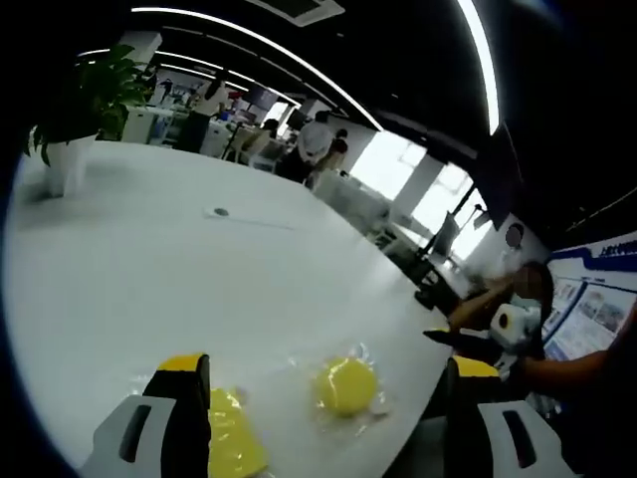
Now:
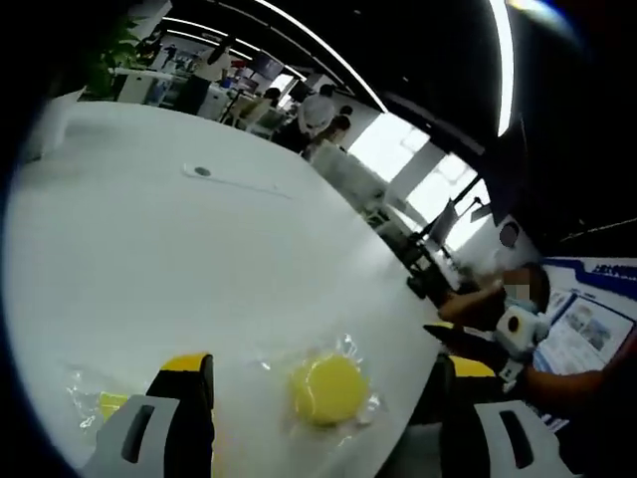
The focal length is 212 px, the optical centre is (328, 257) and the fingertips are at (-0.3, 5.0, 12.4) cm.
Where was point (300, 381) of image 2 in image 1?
[322, 382]
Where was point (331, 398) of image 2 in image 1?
[349, 391]
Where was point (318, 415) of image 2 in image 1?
[340, 407]
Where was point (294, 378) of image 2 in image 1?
[316, 381]
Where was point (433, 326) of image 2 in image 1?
[431, 331]
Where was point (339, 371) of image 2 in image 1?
[354, 370]
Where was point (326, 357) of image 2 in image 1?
[344, 360]
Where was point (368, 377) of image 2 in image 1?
[380, 376]
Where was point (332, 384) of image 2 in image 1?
[349, 380]
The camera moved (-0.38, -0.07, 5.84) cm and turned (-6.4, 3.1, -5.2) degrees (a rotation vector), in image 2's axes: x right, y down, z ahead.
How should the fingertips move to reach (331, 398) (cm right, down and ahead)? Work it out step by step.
In image 1: (349, 391)
Lens distortion: noticeable, but triangulation still works here
Without the rotation = (349, 391) rotated by (6.4, -3.1, 5.2) degrees = (326, 360)
Shift in y = 360 - 398 = -38 px
Pixels from centre = 360 - 257 = 103 px
Depth = (focal length · move down - pixels from centre · move ahead) / shift = (212 · (-0.07) - 103 · 5.84) / (-38) = (-14.84 - 601.52) / (-38) = -616.36 / (-38) = 16.2 cm
Right of the camera ≈ 0.3 cm
Down from the camera ≈ 12.9 cm
Offset = (right, down, depth) - fingertips = (0.3, 12.9, 16.2) - (-0.3, 5.0, 12.4) = (0.6, 7.9, 3.8) cm
Between the fingers? no
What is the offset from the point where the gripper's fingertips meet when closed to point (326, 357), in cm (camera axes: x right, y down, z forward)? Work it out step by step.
In image 1: (344, 360)
Lens distortion: too large to triangulate
Depth by eye ≈ 20.7 cm
Right of the camera ≈ -0.2 cm
Down from the camera ≈ 10.5 cm
Offset = (right, down, depth) - fingertips = (-0.2, 10.5, 20.7) - (-0.3, 5.0, 12.4) = (0.1, 5.5, 8.3) cm
Between the fingers? no
